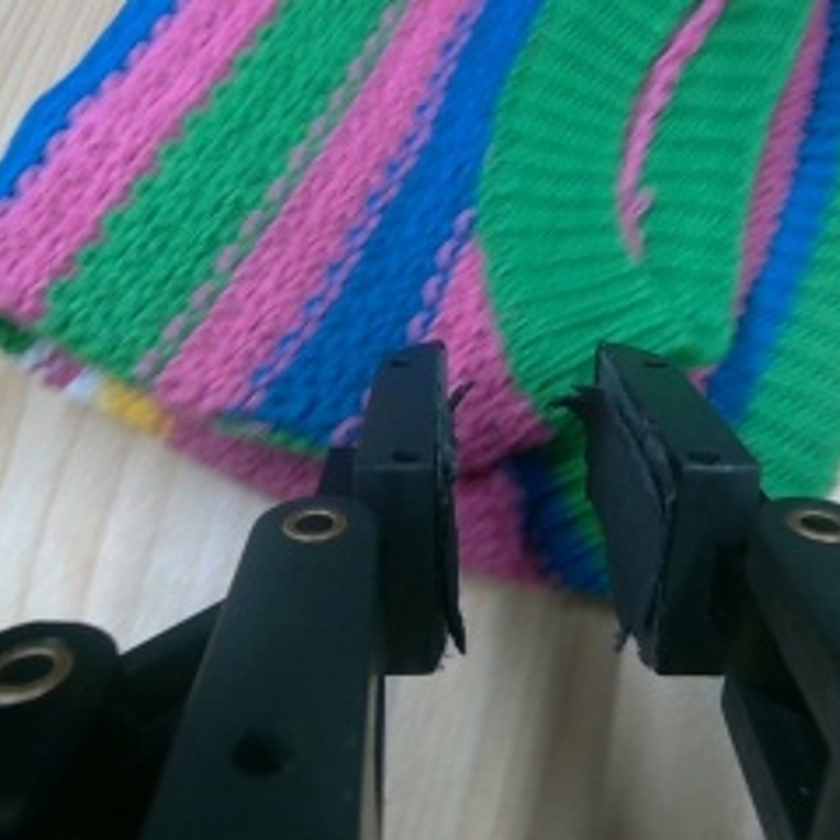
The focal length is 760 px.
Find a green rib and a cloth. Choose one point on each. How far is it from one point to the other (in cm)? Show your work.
Green rib: at (141, 271), depth ≈ 11.2 cm
Cloth: at (320, 183), depth ≈ 12.1 cm
Offset across the image ≈ 2.9 cm
Depth offset = 12.1 − 11.2 = 0.9 cm
Straight-line distance = √(offset across the image² + depth offset²) = √(2.9² + 0.9²) = 3.0 cm
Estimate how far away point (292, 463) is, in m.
0.113
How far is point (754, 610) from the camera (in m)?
0.076
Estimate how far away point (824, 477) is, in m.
0.116
